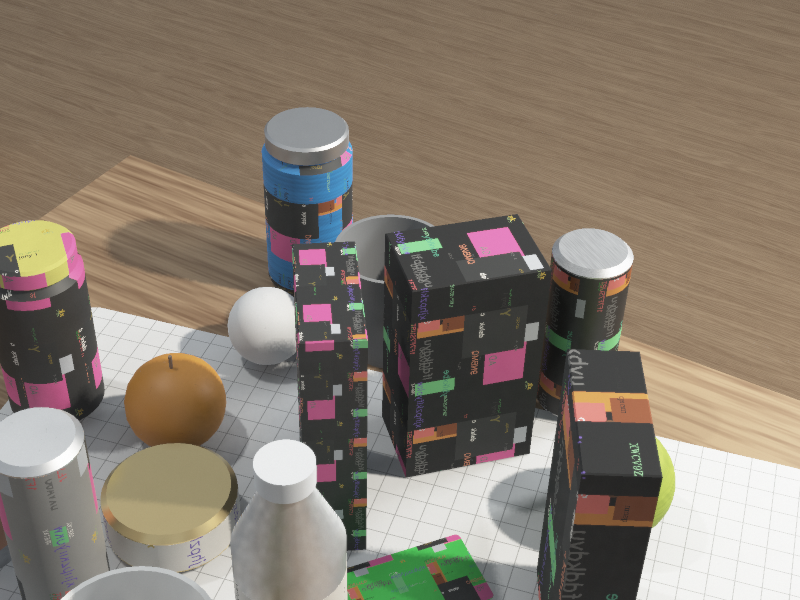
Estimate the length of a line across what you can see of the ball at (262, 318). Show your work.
True size ~ 5.5 cm
Endpoints: (262, 287), (262, 364)
Apparent size = 364 - 287 = 77 px
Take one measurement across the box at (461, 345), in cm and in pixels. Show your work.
True size ~ 10.5 cm
Endpoints: (383, 344), (542, 347)
Apparent size = sqrt((542 - 383)**2 + (347 - 344)**2) = 159 px
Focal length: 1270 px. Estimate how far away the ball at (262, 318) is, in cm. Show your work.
Depth = focal length * true size / apparent size = 1270 * 5.5 / 77 = 90.7 cm
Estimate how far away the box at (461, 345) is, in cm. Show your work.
Depth = focal length * true size / apparent size = 1270 * 10.5 / 159 = 83.9 cm
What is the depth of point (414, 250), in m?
0.778
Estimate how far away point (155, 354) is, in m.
0.939
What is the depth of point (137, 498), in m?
0.781
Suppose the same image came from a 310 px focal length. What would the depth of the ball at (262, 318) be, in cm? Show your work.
Depth = focal length * true size / apparent size = 310 * 5.5 / 77 = 22.1 cm
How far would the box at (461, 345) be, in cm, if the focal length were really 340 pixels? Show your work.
Depth = focal length * true size / apparent size = 340 * 10.5 / 159 = 22.5 cm
